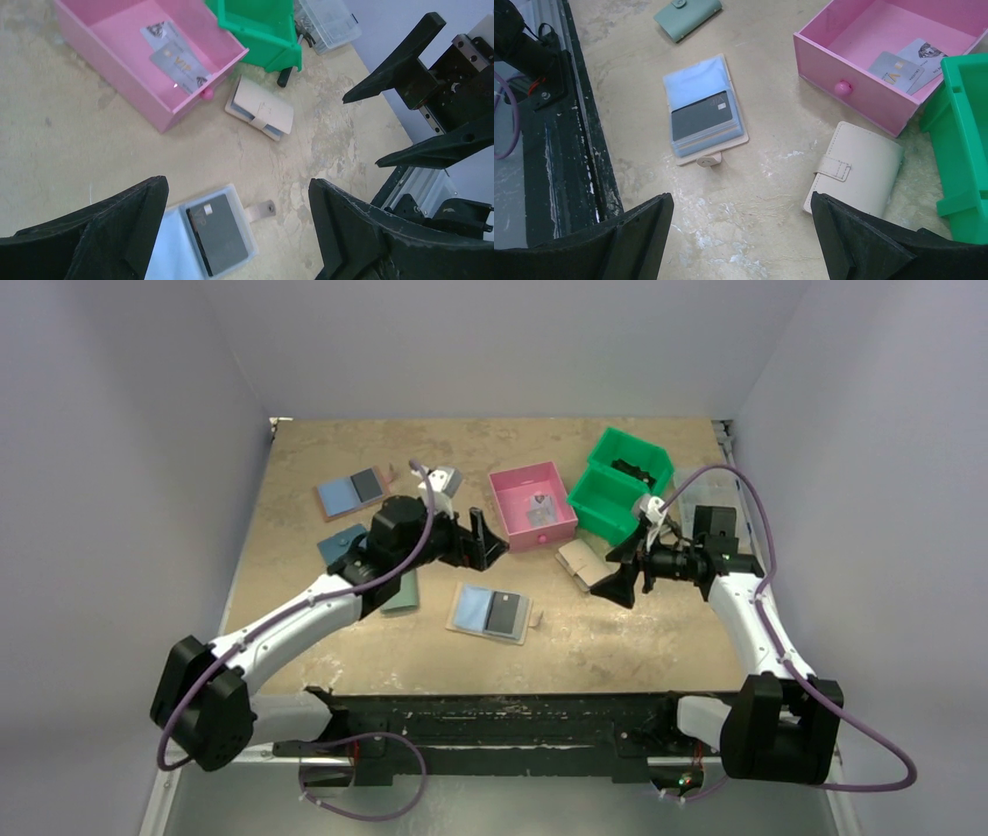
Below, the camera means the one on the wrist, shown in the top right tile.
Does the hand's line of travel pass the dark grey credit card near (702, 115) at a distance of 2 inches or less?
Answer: No.
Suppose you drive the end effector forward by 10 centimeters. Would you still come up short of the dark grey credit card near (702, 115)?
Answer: Yes.
